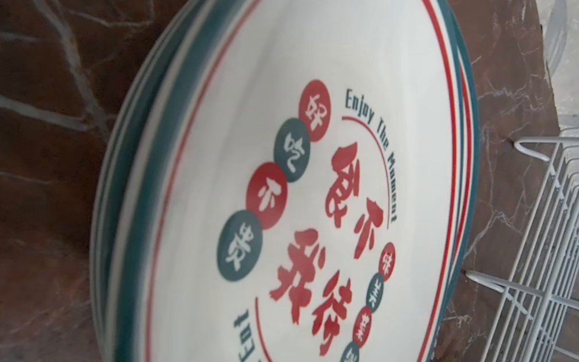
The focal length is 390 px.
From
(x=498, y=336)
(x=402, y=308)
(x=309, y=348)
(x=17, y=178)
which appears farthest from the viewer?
(x=498, y=336)

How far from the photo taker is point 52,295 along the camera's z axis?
0.114 meters

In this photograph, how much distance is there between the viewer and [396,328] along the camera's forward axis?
200 mm

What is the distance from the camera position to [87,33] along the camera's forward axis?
11.0cm

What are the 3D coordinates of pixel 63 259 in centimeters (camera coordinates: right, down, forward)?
(-6.6, 2.2, 11.4)

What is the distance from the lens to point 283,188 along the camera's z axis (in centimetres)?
13.3

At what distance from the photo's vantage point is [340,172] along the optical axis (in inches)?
6.27

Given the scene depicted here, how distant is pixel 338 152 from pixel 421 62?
5.5cm

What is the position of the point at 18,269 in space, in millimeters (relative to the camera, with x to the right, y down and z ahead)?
(-74, 23, 108)

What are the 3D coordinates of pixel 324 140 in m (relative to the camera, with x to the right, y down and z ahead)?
(0.013, -0.014, 0.148)

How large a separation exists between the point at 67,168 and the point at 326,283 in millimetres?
100

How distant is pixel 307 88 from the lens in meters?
0.132

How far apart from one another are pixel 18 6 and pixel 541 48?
371 millimetres

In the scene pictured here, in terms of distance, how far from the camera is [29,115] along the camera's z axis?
0.343 feet

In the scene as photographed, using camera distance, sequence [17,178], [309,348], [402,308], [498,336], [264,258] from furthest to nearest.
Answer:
1. [498,336]
2. [402,308]
3. [309,348]
4. [264,258]
5. [17,178]

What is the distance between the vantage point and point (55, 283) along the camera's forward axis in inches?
4.48

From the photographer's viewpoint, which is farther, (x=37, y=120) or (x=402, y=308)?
(x=402, y=308)

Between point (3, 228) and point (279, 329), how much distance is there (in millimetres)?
86

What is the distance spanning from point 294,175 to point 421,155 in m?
0.086

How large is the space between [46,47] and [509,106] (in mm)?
314

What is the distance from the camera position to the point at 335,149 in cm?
15.4

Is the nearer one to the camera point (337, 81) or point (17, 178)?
point (17, 178)

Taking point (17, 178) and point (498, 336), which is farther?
point (498, 336)
